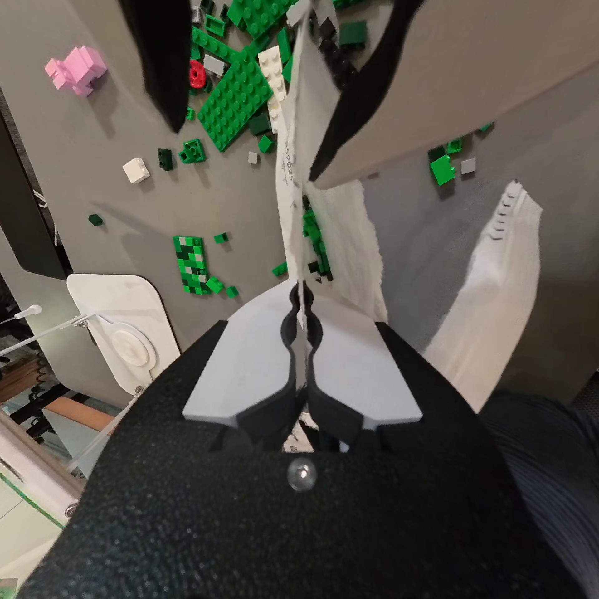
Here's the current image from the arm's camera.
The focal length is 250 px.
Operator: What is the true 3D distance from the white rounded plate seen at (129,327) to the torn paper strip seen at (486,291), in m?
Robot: 0.41
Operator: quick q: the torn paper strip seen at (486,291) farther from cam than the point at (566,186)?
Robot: No.
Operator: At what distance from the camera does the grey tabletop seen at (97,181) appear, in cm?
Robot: 27
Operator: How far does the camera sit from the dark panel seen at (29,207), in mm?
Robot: 321
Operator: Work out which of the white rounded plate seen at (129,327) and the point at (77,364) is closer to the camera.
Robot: white rounded plate seen at (129,327)
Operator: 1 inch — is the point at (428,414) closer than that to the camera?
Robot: No.
